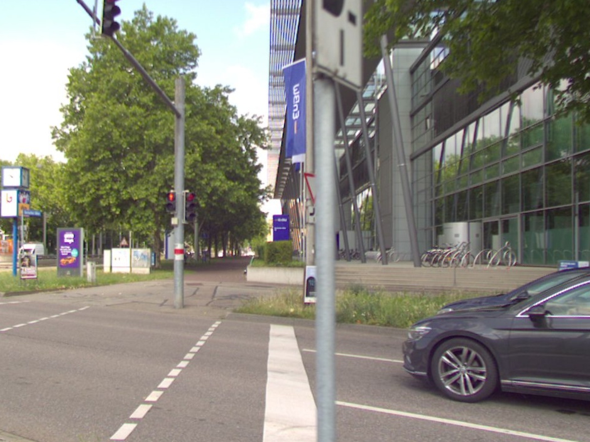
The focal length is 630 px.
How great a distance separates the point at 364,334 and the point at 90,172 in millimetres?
28272

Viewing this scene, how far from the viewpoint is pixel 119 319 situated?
15.3 meters

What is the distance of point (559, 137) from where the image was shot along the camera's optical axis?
31.3 metres

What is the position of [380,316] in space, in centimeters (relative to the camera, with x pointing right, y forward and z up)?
(175, 1340, -196)

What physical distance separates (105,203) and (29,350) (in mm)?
28135

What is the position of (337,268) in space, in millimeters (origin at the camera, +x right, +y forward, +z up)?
(1701, 26393, -1932)

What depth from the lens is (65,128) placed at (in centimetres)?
4109

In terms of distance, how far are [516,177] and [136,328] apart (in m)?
28.0

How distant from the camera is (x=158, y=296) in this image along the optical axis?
21624 mm

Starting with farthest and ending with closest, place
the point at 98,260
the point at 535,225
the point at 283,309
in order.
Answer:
the point at 535,225 → the point at 98,260 → the point at 283,309

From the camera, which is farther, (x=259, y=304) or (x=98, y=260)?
(x=98, y=260)

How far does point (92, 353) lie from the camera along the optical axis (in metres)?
9.80

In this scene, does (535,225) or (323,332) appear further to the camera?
(535,225)

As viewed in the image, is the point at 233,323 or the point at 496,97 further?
the point at 496,97

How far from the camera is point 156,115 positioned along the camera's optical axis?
37.0m

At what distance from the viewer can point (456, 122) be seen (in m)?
46.9

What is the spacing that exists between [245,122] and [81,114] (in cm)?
1120

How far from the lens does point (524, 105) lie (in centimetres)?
3524

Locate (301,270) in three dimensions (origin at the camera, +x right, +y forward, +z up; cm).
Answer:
(25, 2709, -208)

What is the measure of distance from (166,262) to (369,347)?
2633cm

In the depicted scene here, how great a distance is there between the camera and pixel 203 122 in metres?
37.1

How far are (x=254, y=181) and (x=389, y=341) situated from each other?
32.8m

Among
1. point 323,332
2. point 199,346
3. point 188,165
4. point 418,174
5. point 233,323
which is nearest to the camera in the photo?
point 199,346
